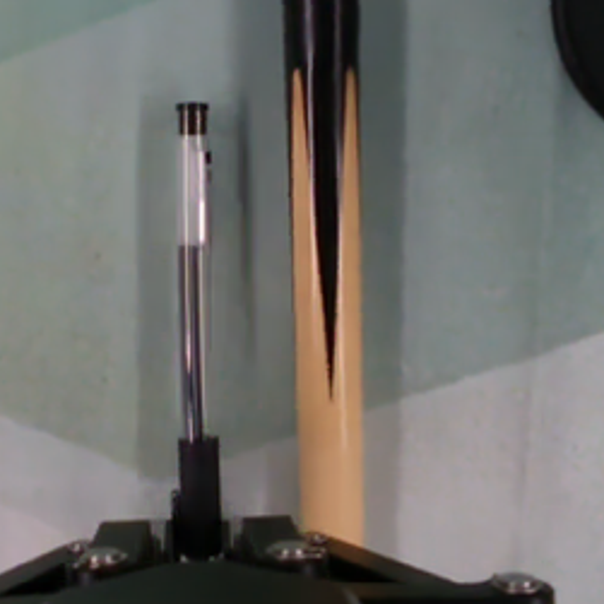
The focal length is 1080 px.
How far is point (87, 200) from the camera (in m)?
0.276
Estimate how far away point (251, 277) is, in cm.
27.7
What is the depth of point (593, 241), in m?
0.275
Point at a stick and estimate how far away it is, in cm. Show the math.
Position in the image: (326, 345)
Endpoints: (292, 178), (357, 177)
Size in pixels = √((357 - 292)² + (178 - 177)²) = 65 px
True size ≈ 1.6 cm
Distance = focal length · true size / size in pixels = 1080 · 1.6 / 65 = 26.6 cm
